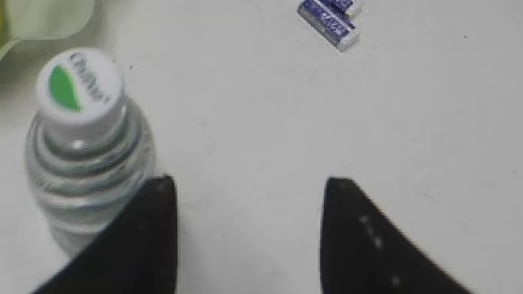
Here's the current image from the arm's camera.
The gap between the jaw tips and the eraser at pixel (x=334, y=27) is about 33.4 centimeters.
The side offset from the fingertips to the bottle works out to 6.1 centimeters to the left.
The approach-axis offset between the TCP and the bottle is 10.6 centimeters.
